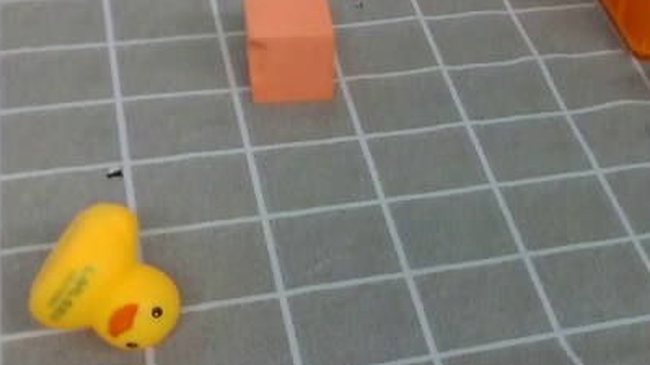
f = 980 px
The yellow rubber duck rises 4.0 centimetres from the countertop.
